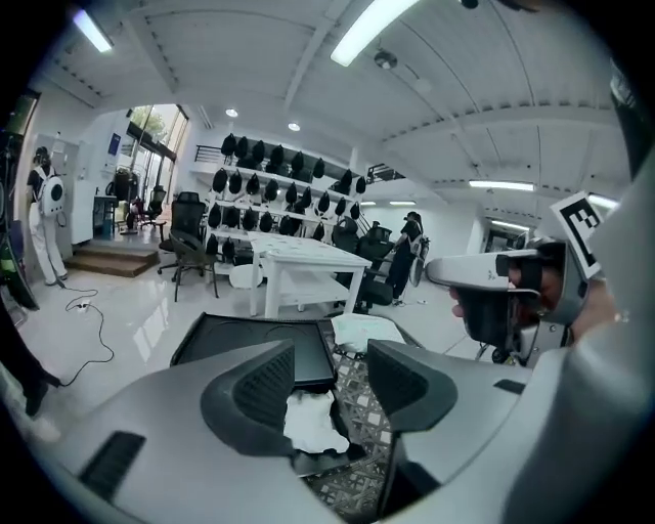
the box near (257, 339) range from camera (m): 0.25
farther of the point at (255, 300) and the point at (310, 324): point at (255, 300)
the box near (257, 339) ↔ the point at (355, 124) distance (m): 3.31
